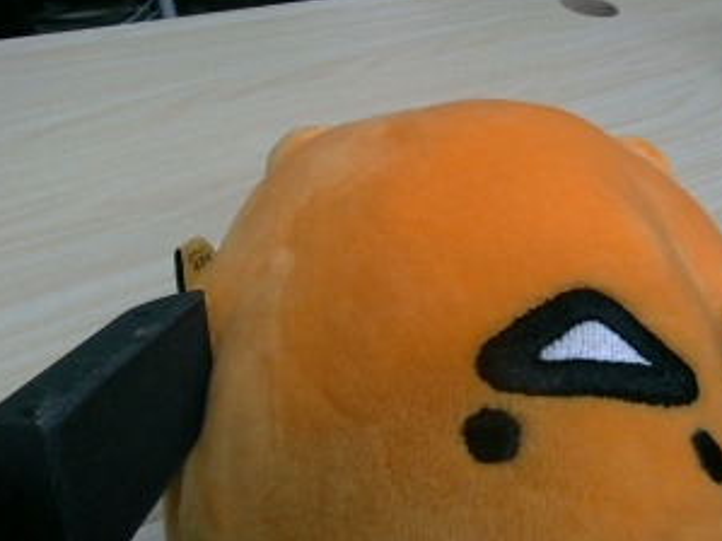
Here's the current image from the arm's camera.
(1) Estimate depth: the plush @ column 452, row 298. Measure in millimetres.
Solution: 68 millimeters
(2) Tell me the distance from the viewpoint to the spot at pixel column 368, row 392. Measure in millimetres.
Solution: 66 millimeters
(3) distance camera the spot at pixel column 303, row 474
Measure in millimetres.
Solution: 65 millimeters
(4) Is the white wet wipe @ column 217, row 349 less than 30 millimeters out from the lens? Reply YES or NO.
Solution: This photo doesn't show any white wet wipe.
